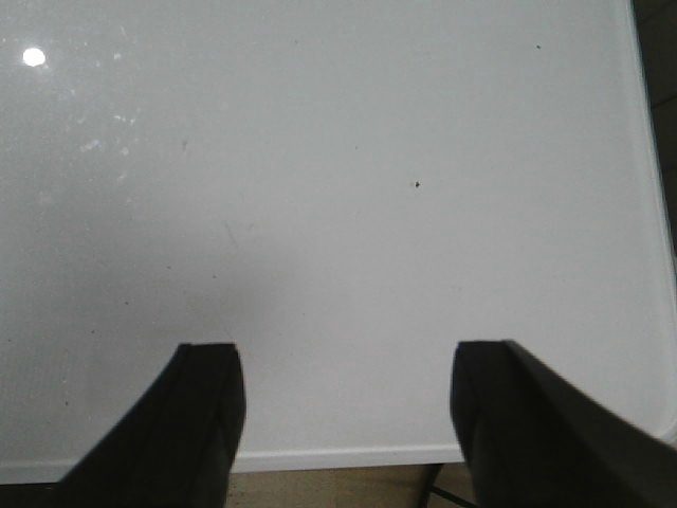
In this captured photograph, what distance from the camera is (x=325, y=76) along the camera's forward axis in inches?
13.83

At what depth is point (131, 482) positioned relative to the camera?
0.231 feet

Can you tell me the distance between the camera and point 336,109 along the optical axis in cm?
34.8

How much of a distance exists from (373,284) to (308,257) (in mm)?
45

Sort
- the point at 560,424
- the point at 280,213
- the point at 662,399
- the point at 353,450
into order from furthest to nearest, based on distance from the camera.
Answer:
1. the point at 662,399
2. the point at 280,213
3. the point at 353,450
4. the point at 560,424

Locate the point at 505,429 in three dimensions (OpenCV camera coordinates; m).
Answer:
(0.028, 0.030, 0.086)

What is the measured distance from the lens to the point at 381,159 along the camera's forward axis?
1.143 feet

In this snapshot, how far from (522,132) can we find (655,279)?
0.480ft

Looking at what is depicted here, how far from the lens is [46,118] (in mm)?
295

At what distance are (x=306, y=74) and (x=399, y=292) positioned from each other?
0.513 ft

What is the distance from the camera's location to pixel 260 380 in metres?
0.293

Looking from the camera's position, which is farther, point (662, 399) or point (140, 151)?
point (662, 399)

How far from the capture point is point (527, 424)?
0.085 m

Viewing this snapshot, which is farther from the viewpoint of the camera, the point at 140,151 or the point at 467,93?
the point at 467,93

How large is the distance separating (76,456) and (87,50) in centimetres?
22.6

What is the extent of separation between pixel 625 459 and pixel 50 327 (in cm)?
27.4

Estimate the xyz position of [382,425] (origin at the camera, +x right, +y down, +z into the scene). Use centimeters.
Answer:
(2.8, 10.7, 30.6)

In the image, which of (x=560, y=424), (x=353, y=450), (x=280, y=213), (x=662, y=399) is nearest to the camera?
(x=560, y=424)

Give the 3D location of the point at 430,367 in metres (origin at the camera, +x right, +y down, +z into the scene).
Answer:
(0.059, 0.078, 0.323)

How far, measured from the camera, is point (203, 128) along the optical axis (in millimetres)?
319

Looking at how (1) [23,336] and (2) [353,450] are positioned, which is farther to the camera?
(2) [353,450]

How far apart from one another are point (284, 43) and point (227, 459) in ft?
1.001

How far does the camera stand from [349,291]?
32.0cm
